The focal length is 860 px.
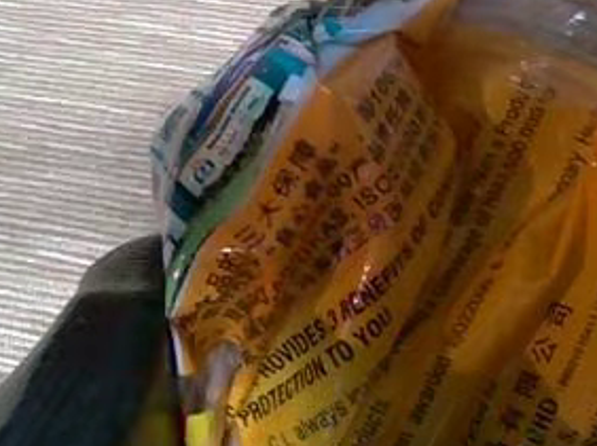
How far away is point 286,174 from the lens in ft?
0.252

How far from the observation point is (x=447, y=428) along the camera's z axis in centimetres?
7.6

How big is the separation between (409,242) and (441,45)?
0.079 feet

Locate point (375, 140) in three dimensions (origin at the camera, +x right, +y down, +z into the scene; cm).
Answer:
(0.7, -0.8, 8.2)

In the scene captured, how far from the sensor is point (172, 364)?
2.97 inches

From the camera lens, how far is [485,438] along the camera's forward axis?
0.247 ft

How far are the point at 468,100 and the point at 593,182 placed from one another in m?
0.016

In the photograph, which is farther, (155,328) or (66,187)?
(66,187)

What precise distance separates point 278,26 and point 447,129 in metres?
0.020

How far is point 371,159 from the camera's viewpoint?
0.266ft

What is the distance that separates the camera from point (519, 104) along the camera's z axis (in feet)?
0.292

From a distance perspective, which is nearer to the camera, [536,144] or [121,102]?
[536,144]

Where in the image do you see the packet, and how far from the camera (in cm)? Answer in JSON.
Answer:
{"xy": [513, 307], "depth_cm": 7.8}

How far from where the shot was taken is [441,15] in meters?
0.092

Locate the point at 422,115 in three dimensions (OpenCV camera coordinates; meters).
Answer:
(0.013, -0.011, 0.086)

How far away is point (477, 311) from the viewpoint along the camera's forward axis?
0.078 m
